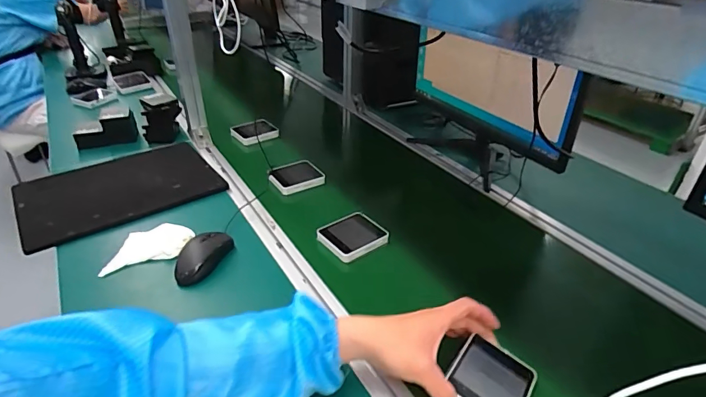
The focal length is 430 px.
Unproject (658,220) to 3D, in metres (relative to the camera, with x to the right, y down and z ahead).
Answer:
(0.638, 0.045, 0.904)

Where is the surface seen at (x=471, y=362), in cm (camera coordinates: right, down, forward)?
(14.1, 19.4, 51.0)

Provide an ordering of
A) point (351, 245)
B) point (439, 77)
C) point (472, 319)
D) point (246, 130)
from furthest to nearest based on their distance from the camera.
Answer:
point (439, 77)
point (246, 130)
point (351, 245)
point (472, 319)

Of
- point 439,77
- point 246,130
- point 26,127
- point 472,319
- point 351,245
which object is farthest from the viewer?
point 26,127

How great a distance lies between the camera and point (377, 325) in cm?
48.3

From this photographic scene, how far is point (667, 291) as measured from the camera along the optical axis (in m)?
0.699

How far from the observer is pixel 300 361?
43.9 centimetres

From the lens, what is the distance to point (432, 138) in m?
1.152

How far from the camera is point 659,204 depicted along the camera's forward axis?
90.6 centimetres

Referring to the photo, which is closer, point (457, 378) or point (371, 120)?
point (457, 378)

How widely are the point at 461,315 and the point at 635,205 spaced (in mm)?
650

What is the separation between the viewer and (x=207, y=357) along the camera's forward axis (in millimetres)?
408

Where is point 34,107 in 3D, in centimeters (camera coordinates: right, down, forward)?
(-135.0, -38.7, 180.5)

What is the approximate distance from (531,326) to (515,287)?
73mm

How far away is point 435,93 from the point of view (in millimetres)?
1057

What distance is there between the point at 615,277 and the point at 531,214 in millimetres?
181

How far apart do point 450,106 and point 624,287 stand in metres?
0.535

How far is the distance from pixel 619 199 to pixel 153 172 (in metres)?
1.017

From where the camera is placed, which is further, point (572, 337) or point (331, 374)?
point (572, 337)

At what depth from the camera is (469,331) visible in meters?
0.540

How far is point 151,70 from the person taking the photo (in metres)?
1.574

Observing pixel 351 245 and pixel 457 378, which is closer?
pixel 457 378

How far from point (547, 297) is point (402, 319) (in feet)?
1.345
